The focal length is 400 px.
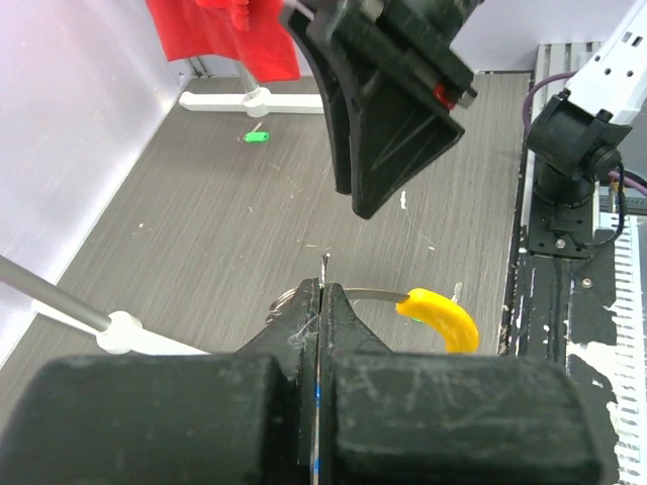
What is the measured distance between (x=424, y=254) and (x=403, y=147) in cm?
32.5

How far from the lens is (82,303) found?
1.655 ft

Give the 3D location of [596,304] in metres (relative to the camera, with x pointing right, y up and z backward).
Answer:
(0.305, -0.068, -0.438)

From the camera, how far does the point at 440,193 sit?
1.870 ft

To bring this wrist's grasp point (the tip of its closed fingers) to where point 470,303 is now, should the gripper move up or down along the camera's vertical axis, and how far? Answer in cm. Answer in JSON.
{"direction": "down", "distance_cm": 5.5}

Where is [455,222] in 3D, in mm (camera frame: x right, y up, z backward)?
(180, 29, -540)

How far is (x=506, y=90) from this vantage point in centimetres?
63.9

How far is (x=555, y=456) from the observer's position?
0.100 feet

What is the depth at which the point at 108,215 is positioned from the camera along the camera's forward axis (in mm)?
728

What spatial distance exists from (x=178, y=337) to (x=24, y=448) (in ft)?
1.87

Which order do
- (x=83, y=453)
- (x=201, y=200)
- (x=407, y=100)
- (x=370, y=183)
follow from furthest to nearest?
(x=201, y=200) > (x=370, y=183) > (x=407, y=100) > (x=83, y=453)

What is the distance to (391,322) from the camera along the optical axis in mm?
491

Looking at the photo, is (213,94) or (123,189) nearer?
(123,189)

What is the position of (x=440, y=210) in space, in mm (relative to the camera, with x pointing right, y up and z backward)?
(163, 47, -555)

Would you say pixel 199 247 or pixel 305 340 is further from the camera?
pixel 199 247

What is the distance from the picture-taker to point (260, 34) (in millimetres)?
546

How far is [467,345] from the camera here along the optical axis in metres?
0.20

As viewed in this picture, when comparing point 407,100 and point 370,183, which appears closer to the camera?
point 407,100

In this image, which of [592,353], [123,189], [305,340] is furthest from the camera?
[123,189]

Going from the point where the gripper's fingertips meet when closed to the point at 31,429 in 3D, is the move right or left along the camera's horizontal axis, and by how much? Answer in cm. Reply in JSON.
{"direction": "left", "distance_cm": 2.1}

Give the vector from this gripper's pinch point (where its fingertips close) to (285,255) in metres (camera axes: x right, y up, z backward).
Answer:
(-0.054, 0.001, -0.434)

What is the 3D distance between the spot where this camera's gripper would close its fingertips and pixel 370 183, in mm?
103

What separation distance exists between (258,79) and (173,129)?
29.4cm

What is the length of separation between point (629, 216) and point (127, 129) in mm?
852

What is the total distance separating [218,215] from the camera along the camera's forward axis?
0.66 m

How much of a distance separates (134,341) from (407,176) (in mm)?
472

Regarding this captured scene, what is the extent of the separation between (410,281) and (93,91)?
656mm
